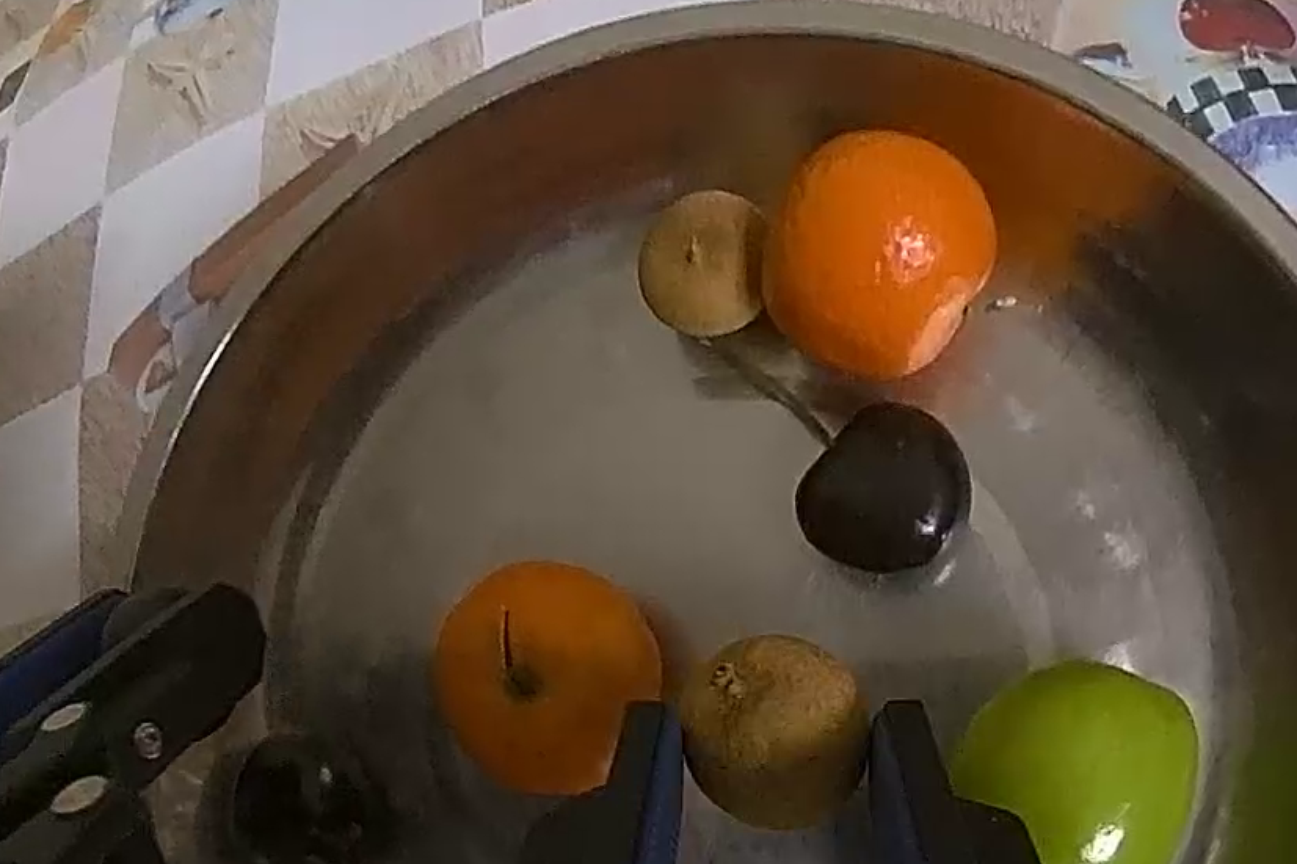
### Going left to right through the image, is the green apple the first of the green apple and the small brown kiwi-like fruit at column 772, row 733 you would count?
no

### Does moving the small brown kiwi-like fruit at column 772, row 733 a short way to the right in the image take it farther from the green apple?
no

